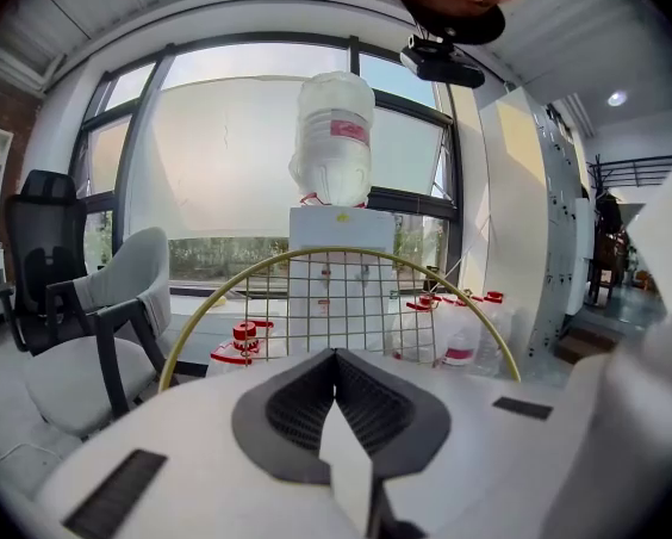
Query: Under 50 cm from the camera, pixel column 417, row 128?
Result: No.
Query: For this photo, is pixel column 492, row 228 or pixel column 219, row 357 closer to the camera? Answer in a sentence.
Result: In the depth comparison of pixel column 492, row 228 and pixel column 219, row 357, the closer one is pixel column 219, row 357.
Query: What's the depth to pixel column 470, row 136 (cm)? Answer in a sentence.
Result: The z-distance from the camera to pixel column 470, row 136 is 98.6 cm.
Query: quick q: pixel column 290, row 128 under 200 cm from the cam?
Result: Yes.
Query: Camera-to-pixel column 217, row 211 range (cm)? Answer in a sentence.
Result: Pixel column 217, row 211 lies at roughly 96.2 cm from the camera.
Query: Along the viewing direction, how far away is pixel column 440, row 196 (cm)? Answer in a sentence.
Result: The camera is separated from pixel column 440, row 196 by 133.9 cm.
